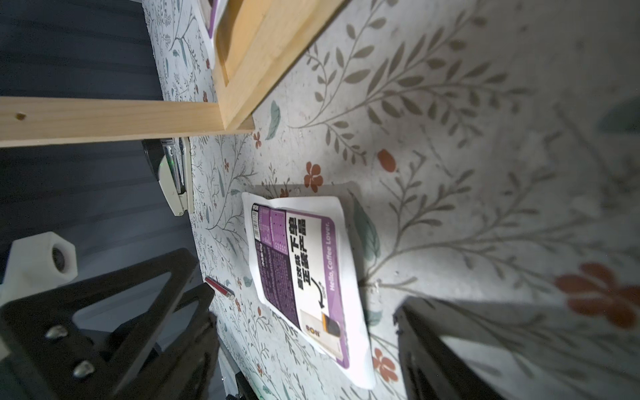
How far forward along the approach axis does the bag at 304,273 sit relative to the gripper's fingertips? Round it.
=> 4 centimetres from the fingertips.
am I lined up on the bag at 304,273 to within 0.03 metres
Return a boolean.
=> true
